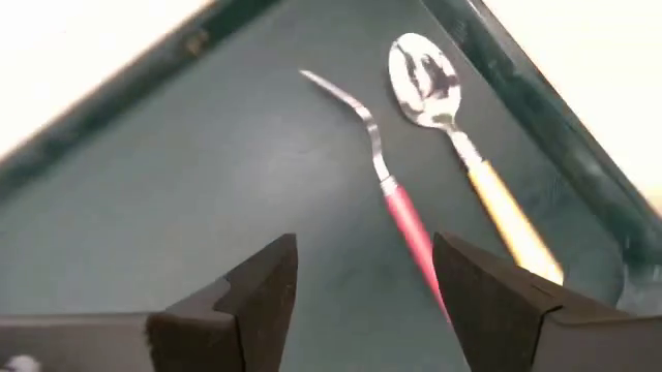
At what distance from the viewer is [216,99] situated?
0.796ft

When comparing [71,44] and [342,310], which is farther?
[71,44]

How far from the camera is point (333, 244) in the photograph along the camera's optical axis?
0.232m

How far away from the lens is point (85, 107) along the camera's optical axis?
232 mm

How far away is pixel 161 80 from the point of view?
246mm

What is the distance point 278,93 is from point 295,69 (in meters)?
0.021

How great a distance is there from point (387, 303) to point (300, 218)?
83 millimetres

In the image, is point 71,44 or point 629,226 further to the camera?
point 71,44

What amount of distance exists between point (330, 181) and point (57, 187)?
0.671 ft

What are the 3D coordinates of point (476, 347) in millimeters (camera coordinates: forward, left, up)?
(80, -34, -38)

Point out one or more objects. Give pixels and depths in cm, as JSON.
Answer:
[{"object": "orange-handled spoon", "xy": [454, 134], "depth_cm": 22.9}, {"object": "red-handled fork", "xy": [388, 191], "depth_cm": 22.7}]

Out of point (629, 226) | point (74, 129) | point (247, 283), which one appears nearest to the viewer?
point (247, 283)

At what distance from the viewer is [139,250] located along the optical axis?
24.1 cm

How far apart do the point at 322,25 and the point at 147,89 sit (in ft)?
0.447

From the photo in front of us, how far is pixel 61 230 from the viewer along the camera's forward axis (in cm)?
24.6

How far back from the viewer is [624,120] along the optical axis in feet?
0.733

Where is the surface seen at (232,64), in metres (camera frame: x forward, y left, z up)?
(0.243, 0.074, 0.091)

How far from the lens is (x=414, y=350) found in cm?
22.3
